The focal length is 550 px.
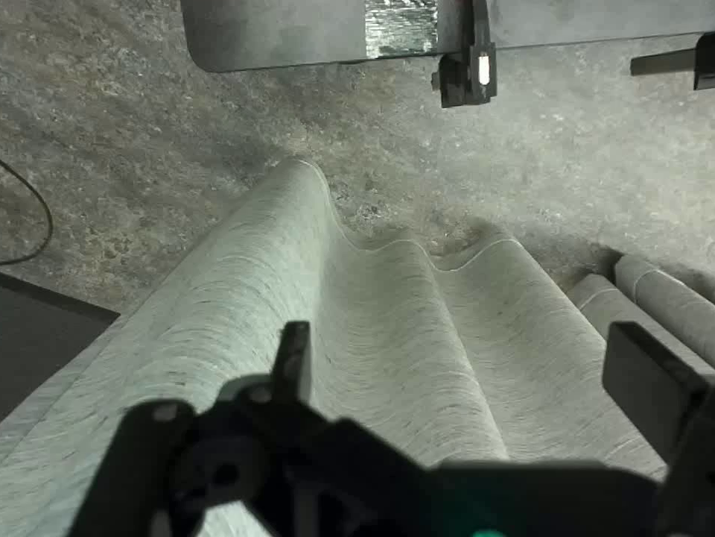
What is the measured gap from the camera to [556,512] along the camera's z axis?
86 millimetres

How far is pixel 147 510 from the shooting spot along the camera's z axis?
0.273 ft

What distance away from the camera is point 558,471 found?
3.77 inches

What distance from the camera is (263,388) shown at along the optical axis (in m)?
0.12

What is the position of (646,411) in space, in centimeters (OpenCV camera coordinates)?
(7.3, 3.6, 13.8)

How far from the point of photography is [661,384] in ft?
0.43

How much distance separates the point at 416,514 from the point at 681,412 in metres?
0.08

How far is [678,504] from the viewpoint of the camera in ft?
0.25

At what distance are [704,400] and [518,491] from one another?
54mm

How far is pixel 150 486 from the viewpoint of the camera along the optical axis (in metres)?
0.09

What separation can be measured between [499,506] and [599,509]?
0.02 meters

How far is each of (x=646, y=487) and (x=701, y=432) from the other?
0.01m

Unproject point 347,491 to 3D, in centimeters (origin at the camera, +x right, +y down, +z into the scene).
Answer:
(-0.2, 3.4, 8.3)

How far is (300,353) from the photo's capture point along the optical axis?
13.7cm

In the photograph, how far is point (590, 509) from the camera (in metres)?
0.09

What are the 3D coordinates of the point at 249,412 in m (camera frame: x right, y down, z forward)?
(-0.022, 0.029, 0.109)
